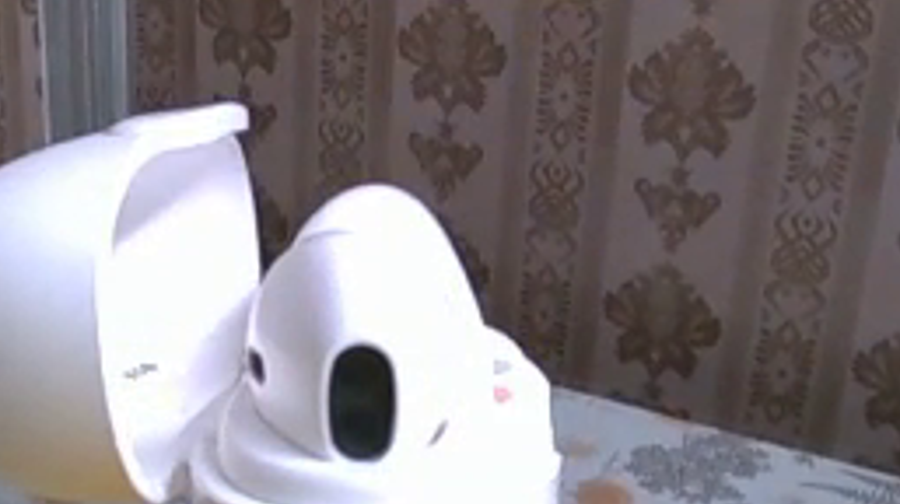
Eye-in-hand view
Q1. If the robot turns its camera a little to the left, does the lid move toward the middle of the view? Answer in JSON.
A1. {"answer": "yes"}

Q2. Does a tool sliding straight from the earbud @ x=362, y=355 to the lid move toward the image's right edge? Answer in JSON.
A2. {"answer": "no"}

